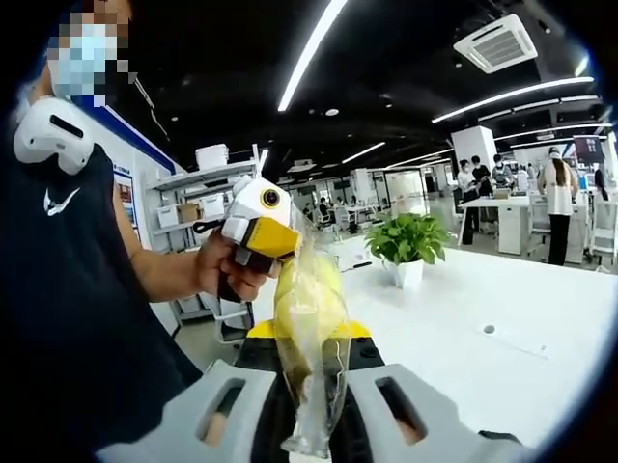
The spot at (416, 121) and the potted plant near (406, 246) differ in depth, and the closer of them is the potted plant near (406, 246).
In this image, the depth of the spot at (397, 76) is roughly 2.10 m.
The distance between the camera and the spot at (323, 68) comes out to 1.95 m.
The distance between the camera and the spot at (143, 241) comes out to 1.71 m.
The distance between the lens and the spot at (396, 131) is 4.23 m.
